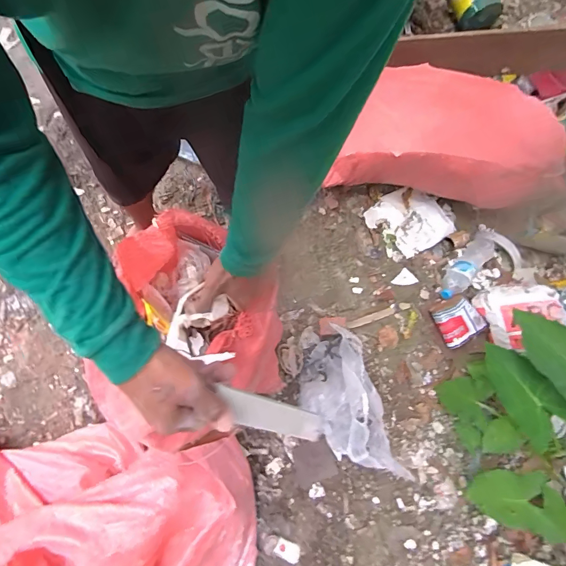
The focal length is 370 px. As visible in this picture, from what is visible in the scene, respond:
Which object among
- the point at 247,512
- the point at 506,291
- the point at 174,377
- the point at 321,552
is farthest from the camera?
the point at 506,291

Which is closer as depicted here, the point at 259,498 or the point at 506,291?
the point at 259,498

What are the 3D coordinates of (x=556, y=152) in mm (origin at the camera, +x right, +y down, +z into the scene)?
(799, -386, 1107)

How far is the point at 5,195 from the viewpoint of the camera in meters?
0.277

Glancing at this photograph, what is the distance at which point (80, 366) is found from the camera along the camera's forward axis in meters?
1.099

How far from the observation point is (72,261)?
0.310 m

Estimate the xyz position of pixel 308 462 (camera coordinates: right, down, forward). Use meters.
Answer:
(0.072, 0.513, 1.117)

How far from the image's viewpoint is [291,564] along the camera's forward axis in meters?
1.025

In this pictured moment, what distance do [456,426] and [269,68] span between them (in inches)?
46.33

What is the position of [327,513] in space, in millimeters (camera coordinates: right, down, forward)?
(118, 630, 1076)

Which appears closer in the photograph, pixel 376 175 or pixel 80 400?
pixel 80 400

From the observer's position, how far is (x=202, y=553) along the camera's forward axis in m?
0.831

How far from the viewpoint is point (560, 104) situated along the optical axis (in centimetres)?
146.7

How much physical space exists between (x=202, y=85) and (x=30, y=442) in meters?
1.099

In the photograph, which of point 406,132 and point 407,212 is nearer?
point 406,132

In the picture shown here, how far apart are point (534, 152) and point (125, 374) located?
1258 mm

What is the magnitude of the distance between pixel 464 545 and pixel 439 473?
0.175 metres

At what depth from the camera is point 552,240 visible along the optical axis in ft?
4.127

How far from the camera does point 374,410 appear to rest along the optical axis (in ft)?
3.630

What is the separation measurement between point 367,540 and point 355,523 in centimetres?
4.7

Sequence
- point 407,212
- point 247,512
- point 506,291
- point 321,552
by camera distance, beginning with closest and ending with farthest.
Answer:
point 247,512, point 321,552, point 506,291, point 407,212

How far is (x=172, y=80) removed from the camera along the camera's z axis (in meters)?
0.407

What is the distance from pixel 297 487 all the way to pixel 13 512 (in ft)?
2.319
